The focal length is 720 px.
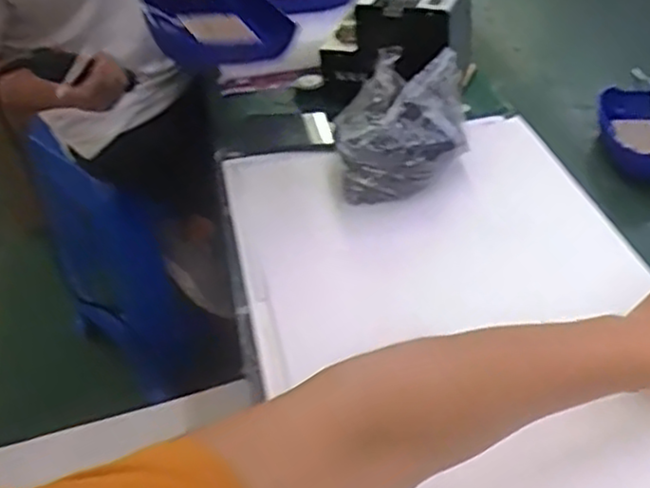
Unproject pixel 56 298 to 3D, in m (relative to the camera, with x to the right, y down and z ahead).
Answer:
(-0.690, 0.140, 1.907)

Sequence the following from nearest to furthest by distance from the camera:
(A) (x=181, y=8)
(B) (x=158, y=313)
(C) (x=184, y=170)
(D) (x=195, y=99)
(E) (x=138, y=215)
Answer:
(A) (x=181, y=8) → (D) (x=195, y=99) → (C) (x=184, y=170) → (E) (x=138, y=215) → (B) (x=158, y=313)

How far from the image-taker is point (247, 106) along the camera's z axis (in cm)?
111.2

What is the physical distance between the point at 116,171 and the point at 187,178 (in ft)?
0.446

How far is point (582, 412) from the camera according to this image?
554 mm

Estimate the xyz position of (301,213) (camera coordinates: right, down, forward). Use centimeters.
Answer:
(-2.7, -3.6, 84.7)

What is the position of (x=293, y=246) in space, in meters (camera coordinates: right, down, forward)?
(-0.036, 0.003, 0.838)

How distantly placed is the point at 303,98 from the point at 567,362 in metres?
0.677

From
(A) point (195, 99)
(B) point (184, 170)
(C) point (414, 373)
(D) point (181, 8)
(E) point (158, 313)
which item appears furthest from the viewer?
(E) point (158, 313)

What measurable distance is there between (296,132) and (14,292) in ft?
4.145

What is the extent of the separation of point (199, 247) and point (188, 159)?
0.975 feet

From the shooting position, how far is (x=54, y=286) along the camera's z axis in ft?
6.240

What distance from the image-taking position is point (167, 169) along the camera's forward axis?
4.550 ft

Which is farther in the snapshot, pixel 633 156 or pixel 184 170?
pixel 184 170

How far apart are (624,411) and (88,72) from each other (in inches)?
27.79

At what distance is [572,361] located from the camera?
482 millimetres

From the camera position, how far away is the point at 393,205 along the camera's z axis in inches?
32.77

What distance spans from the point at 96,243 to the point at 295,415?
1384mm

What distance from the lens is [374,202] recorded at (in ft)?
2.734

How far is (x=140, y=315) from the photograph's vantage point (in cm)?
182.0

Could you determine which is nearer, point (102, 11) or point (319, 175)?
point (319, 175)

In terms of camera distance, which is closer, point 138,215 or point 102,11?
point 102,11

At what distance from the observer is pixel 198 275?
5.497ft
